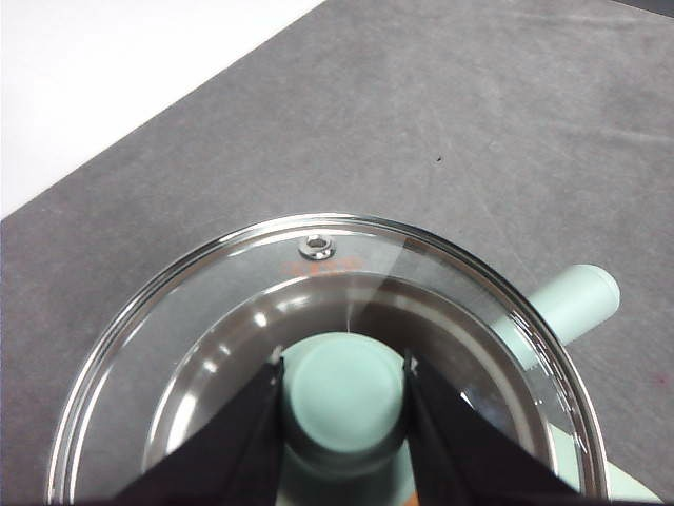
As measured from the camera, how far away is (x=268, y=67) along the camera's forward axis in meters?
0.57

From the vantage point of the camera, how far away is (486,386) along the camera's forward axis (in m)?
0.16

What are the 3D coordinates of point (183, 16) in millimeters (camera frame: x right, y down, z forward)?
(-165, -243, 494)

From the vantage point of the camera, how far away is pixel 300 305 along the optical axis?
0.18 meters

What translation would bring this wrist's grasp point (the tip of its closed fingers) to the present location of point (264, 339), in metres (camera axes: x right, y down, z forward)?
(-0.030, 0.002, 0.051)

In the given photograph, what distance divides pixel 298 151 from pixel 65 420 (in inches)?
14.86

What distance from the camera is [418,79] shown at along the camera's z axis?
1.784 feet

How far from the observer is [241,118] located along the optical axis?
517 mm

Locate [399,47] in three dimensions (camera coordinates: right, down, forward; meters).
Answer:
(0.066, -0.249, 0.581)

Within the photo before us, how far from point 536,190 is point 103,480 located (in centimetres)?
40.9

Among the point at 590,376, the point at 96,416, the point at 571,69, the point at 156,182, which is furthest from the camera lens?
the point at 571,69

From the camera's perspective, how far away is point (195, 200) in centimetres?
45.1

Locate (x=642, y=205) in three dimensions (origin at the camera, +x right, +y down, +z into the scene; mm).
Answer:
(264, -43, 426)

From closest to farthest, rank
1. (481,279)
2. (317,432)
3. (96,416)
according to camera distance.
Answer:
(317,432) → (96,416) → (481,279)

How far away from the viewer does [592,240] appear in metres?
0.41

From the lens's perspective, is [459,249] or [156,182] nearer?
[459,249]

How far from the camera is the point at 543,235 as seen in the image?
412 mm

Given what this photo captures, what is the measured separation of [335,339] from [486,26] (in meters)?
0.60

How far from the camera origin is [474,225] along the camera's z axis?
0.42m

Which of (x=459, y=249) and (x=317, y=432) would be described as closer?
(x=317, y=432)

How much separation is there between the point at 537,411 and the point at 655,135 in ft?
1.42

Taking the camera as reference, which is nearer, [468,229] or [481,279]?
[481,279]

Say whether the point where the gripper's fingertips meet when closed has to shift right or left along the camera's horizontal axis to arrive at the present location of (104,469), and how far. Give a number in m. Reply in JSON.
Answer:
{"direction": "left", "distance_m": 0.071}

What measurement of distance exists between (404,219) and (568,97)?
0.24 meters

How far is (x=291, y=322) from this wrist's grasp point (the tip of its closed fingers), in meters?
0.06

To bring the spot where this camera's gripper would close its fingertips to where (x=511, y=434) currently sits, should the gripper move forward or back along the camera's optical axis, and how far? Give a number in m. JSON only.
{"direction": "forward", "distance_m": 0.032}

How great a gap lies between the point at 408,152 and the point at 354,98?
10.2 centimetres
